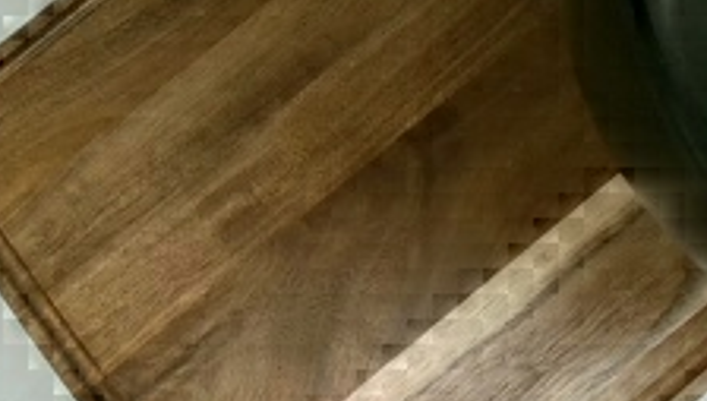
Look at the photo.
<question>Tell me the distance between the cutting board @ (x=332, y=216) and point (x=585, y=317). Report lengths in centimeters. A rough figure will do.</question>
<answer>Estimated: 12 centimeters.</answer>
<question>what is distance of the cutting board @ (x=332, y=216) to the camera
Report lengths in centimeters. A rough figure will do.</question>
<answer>Roughly 42 centimeters from the viewpoint.</answer>
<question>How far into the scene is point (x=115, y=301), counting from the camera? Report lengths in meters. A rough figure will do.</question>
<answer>It's about 0.43 meters away.</answer>
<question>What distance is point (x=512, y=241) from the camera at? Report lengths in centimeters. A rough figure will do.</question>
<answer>Its depth is about 42 centimeters.</answer>
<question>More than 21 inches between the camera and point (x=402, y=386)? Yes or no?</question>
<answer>no</answer>
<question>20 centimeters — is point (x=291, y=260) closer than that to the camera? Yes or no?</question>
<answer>no</answer>
